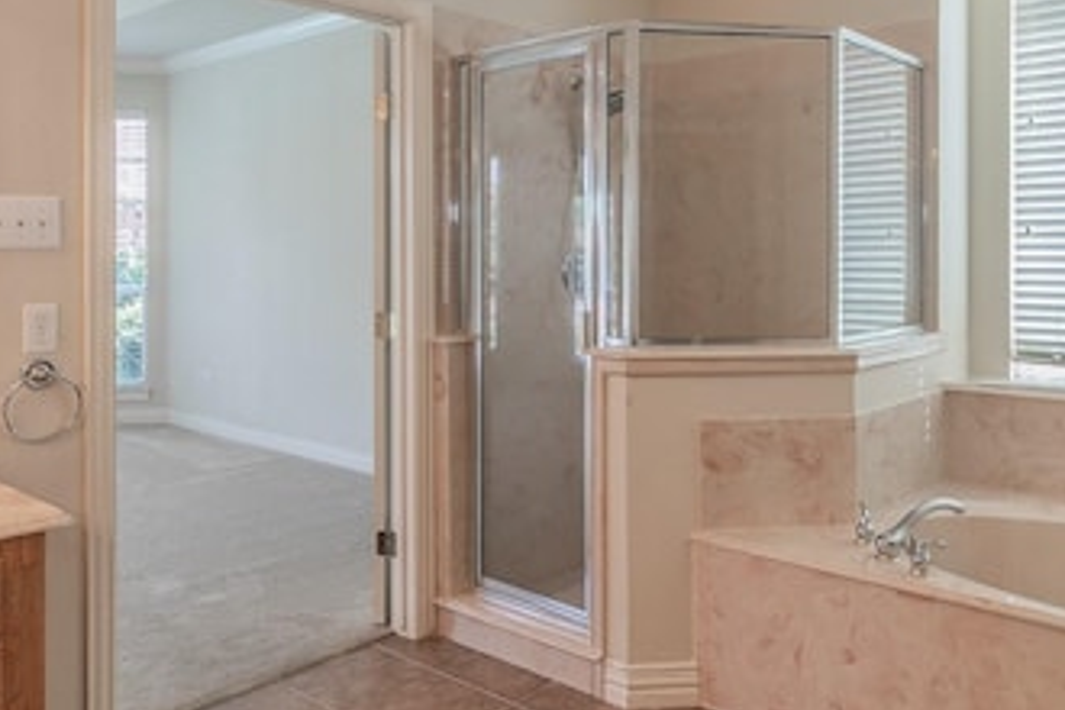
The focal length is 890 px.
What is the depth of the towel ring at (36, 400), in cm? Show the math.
Edges: (38, 356), (38, 445)
Physical size ≈ 20.1 cm
Size in the image = 445 - 356 = 89 px
Depth = focal length · physical size / size in the image = 890 · 20.1 / 89 = 201.0 cm
